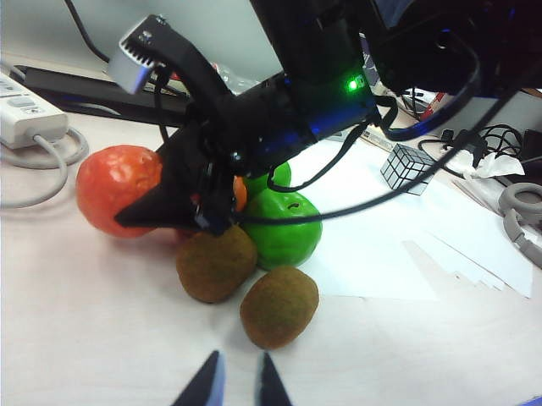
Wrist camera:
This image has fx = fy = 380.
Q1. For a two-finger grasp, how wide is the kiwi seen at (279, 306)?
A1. From the image, the width of the kiwi seen at (279, 306) is estimated at 6.6cm.

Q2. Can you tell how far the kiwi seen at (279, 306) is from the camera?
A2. From the viewpoint of this photo, the kiwi seen at (279, 306) is 28.5cm away.

